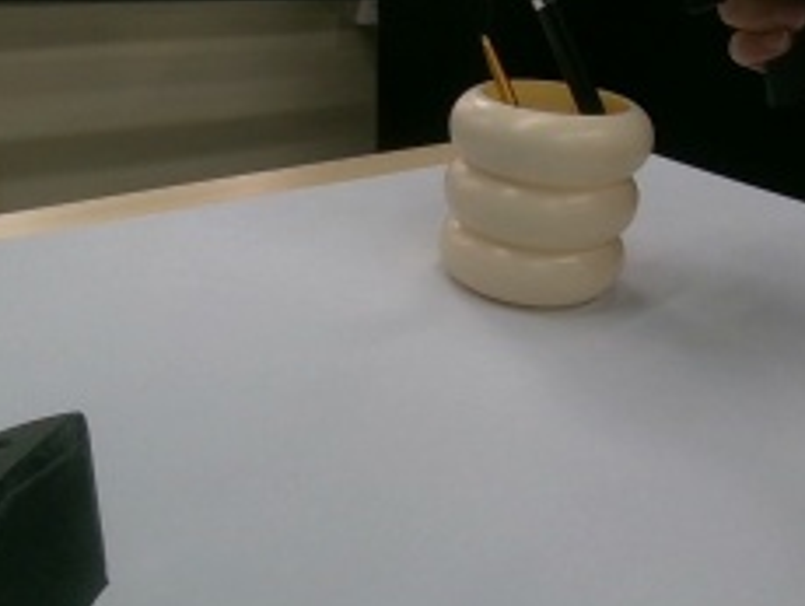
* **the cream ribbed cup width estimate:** 9.6 cm
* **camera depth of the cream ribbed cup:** 36.2 cm
